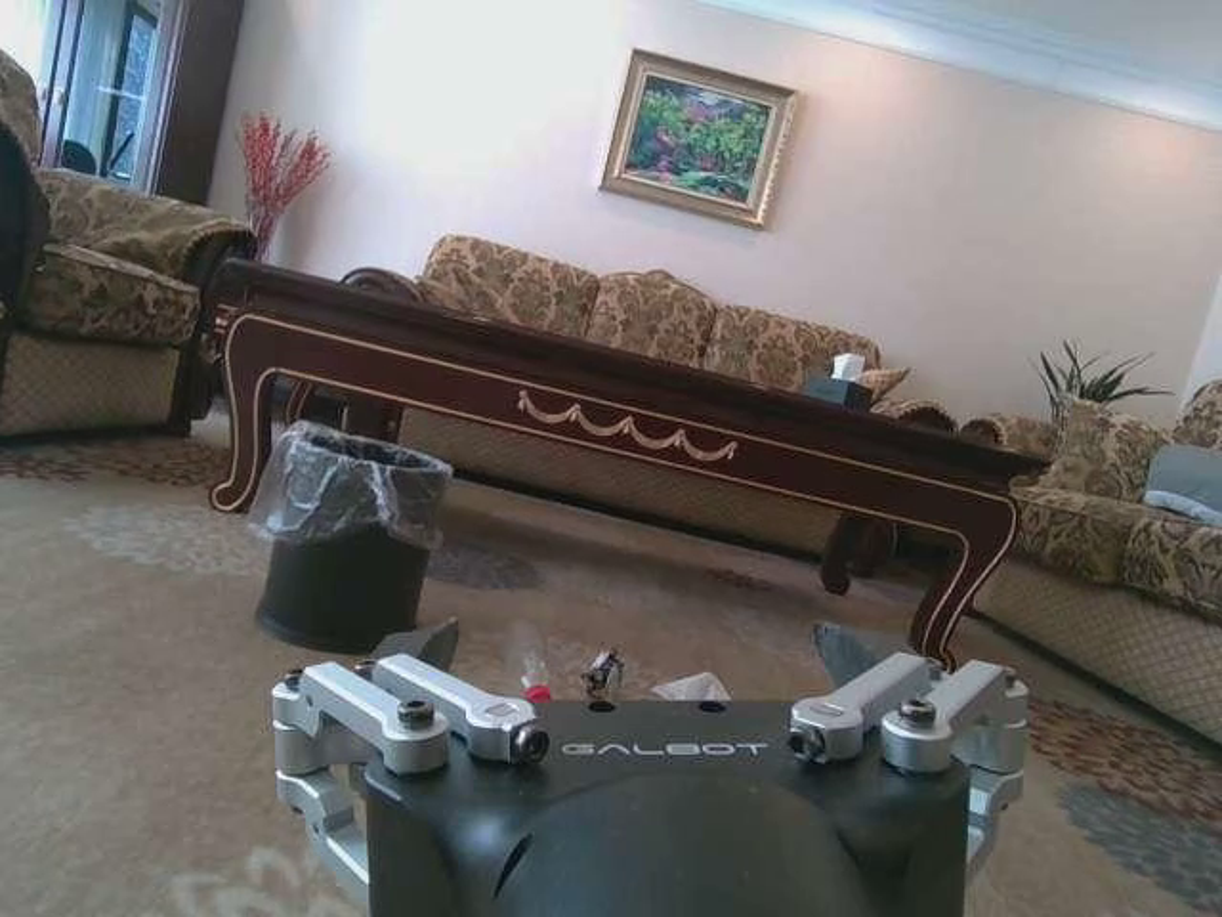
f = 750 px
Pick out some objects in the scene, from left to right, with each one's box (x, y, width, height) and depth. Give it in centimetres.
1. brown floral armchair: [0, 52, 254, 385]; 162.5 cm
2. floral cushion: [19, 245, 181, 101]; 155.4 cm
3. floral cushion: [38, 170, 214, 111]; 198.4 cm
4. red decorative branch: [239, 113, 91, 147]; 334.5 cm
5. black trash can: [250, 422, 203, 231]; 96.0 cm
6. brown floral sofa: [393, 235, 562, 319]; 322.5 cm
7. floral cushion: [422, 235, 178, 101]; 319.1 cm
8. clear plastic bottle: [506, 619, 46, 84]; 103.0 cm
9. small metallic object: [582, 648, 42, 53]; 101.8 cm
10. floral cushion: [586, 271, 132, 96]; 322.5 cm
11. framed painting: [601, 50, 195, 179]; 343.4 cm
12. floral cushion: [703, 306, 177, 86]; 320.1 cm
13. tissue box: [802, 374, 71, 37]; 181.0 cm
14. brown floral sofa: [964, 380, 258, 361]; 170.9 cm
15. floral cushion: [1012, 485, 153, 100]; 182.3 cm
16. floral cushion: [1039, 399, 131, 103]; 219.4 cm
17. floral cushion: [1123, 512, 99, 111]; 153.8 cm
18. floral cushion: [1172, 380, 50, 69]; 233.4 cm

